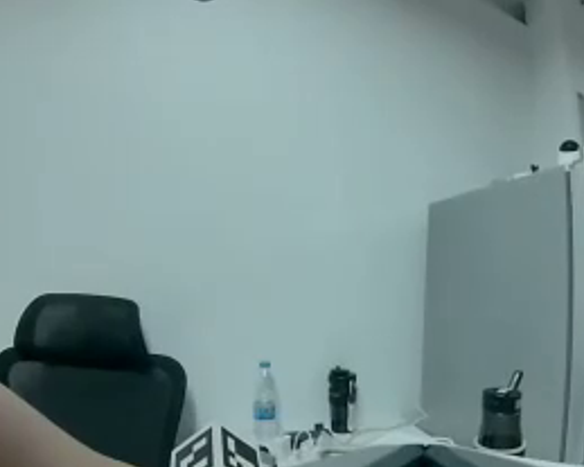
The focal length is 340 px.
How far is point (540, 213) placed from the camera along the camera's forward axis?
24.95 inches

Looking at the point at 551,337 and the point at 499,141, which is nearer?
the point at 551,337

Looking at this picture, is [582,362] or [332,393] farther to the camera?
[332,393]

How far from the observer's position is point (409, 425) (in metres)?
0.96

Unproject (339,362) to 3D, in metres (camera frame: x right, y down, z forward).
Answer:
(0.131, 0.402, 1.027)

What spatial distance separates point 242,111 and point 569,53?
1489 millimetres

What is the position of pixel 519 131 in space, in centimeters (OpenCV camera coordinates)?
(99.5, -50.9, 130.0)

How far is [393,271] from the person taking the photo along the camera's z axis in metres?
1.10

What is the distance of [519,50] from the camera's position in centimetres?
139.5

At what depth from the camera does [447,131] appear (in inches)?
48.43

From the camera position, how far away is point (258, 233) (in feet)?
3.51

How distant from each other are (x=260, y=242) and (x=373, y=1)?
1.09 m

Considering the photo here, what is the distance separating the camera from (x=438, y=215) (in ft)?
3.27

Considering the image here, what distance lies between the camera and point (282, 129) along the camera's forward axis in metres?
1.14

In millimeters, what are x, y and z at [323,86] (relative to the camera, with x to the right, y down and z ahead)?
(87, -512, 1185)

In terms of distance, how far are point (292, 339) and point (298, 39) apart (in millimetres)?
1027

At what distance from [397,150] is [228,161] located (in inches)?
22.54

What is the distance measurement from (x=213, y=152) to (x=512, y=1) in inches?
72.88

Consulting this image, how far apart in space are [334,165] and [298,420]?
82.0cm

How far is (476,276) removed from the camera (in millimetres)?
797

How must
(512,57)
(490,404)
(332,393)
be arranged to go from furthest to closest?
(512,57)
(332,393)
(490,404)

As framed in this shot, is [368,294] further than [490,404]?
Yes

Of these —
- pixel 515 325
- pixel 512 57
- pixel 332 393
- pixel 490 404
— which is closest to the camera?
pixel 490 404
